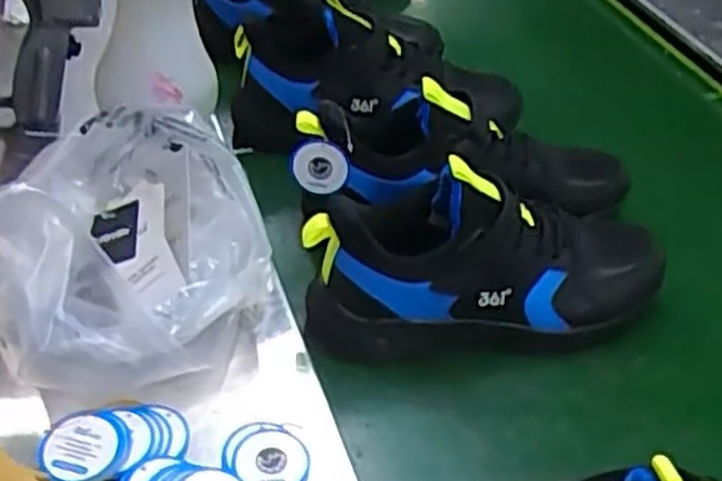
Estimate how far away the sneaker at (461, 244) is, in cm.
65.5
